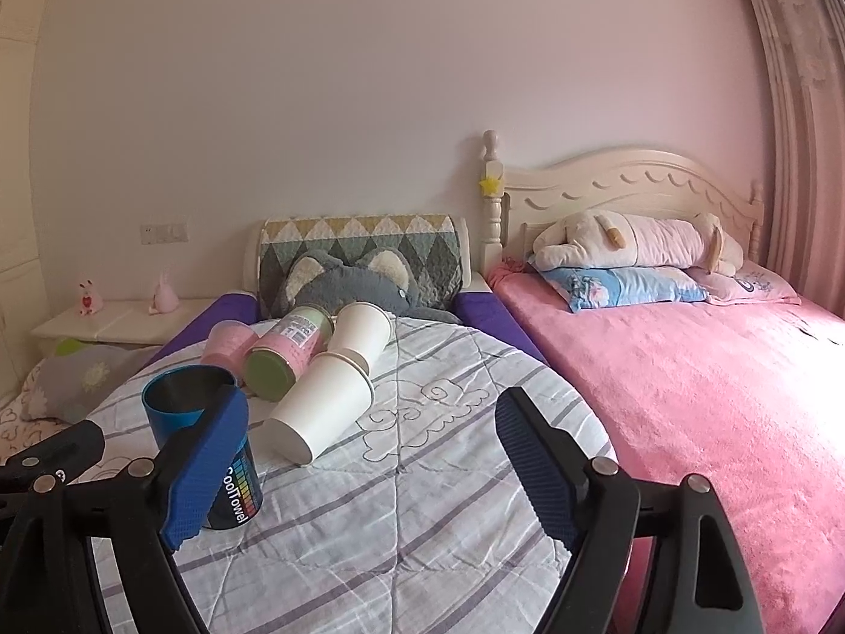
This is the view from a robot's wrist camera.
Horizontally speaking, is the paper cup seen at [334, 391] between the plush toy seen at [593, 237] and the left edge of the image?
yes
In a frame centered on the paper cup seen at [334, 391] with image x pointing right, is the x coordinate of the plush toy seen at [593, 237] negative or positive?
positive
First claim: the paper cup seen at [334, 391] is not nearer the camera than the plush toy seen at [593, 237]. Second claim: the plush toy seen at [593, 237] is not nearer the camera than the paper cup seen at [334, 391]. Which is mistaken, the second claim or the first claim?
the first claim
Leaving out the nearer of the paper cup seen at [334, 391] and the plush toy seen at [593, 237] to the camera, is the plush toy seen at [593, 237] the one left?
yes
